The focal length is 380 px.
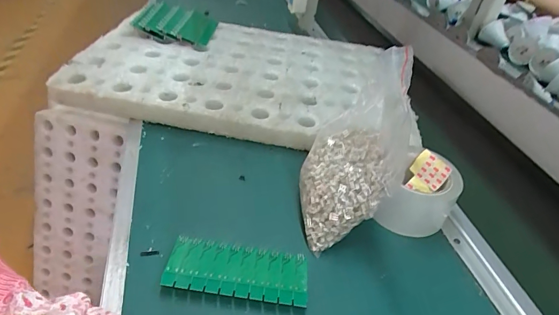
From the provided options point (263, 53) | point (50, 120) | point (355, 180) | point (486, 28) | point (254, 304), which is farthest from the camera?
point (486, 28)

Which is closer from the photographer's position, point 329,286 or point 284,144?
point 329,286

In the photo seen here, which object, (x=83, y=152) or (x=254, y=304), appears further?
(x=83, y=152)

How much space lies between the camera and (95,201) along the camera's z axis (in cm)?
100.6

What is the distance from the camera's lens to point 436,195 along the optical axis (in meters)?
0.44

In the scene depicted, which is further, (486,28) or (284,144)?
(486,28)

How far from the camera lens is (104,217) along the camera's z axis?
1020 millimetres

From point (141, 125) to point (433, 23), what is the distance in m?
0.89

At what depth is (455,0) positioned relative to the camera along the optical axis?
1254 mm

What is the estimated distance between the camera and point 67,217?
1026 mm

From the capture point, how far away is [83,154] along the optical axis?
963 mm

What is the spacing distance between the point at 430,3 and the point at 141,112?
1.08m

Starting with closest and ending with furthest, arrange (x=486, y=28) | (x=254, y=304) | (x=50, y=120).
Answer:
(x=254, y=304)
(x=50, y=120)
(x=486, y=28)

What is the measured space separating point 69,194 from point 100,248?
176mm

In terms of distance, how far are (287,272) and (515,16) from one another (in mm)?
1172

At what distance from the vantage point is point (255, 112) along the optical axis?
569 mm

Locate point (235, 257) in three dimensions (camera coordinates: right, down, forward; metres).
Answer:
(-0.045, 0.103, 0.392)

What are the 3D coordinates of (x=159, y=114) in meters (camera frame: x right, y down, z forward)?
(-0.174, -0.062, 0.556)

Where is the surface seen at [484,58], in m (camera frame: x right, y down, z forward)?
(0.491, -0.238, 0.914)

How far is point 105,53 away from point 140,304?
1.382 feet

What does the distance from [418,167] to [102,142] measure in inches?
30.56

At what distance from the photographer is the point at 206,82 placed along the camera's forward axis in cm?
62.3

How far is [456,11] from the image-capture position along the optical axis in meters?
1.25
